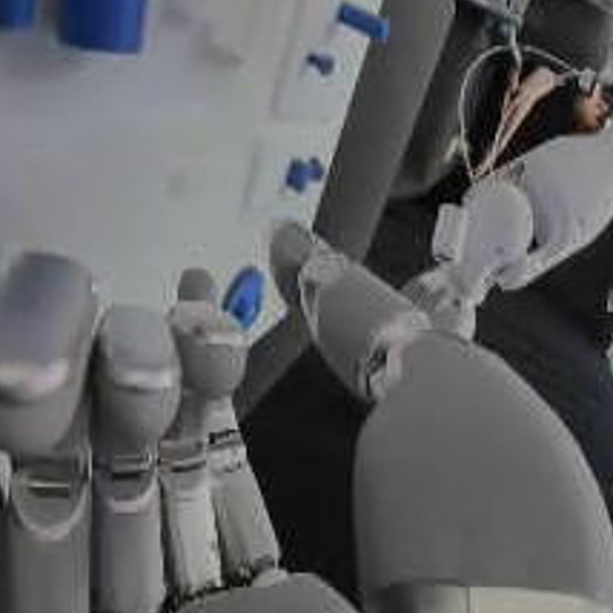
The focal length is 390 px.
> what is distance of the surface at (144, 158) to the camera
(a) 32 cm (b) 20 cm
(b) 20 cm
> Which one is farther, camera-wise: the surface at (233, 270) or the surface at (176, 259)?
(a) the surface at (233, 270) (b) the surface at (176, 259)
(a) the surface at (233, 270)
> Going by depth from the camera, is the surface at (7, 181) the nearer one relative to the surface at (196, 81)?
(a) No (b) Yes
(b) Yes
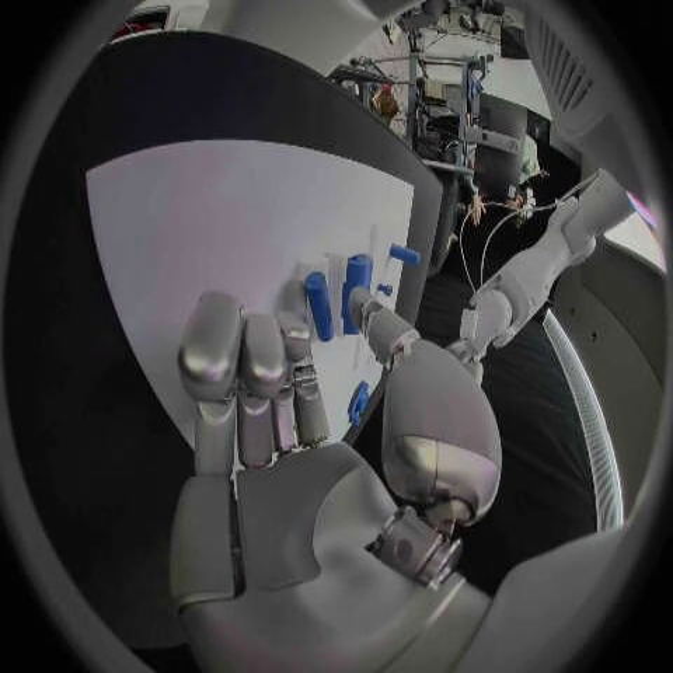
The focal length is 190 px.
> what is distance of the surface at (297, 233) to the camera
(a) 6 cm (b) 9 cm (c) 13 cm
(c) 13 cm
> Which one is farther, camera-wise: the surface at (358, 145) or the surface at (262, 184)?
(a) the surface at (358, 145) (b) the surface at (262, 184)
(a) the surface at (358, 145)
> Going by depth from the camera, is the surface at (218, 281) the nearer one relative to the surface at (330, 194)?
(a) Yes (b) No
(a) Yes
